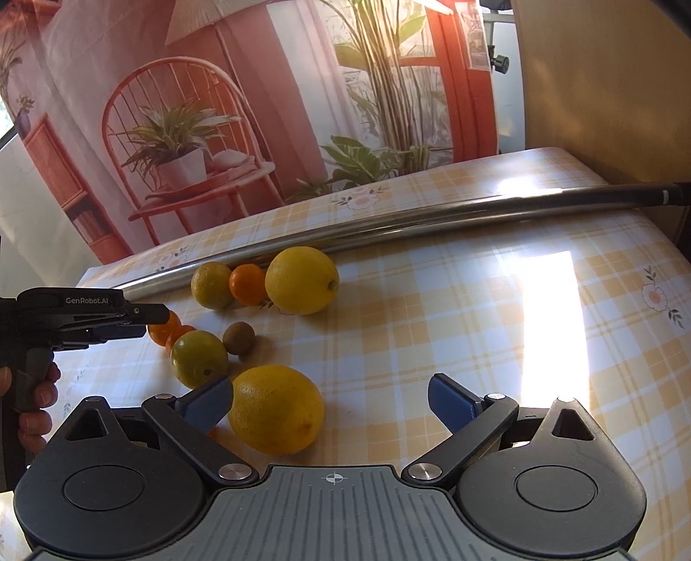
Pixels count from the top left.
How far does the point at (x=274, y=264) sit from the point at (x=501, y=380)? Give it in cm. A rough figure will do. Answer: about 21 cm
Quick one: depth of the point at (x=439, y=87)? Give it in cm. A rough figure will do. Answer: about 59 cm
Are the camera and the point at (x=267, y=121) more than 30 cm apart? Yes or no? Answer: yes
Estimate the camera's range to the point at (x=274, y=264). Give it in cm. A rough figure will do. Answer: about 28 cm
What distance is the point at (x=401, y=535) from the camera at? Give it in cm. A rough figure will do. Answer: about 4 cm
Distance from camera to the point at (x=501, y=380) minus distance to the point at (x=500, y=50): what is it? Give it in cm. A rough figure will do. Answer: about -41 cm
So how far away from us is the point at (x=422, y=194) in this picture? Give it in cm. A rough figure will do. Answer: about 40 cm
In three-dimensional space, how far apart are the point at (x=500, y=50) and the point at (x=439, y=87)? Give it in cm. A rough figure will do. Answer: about 35 cm
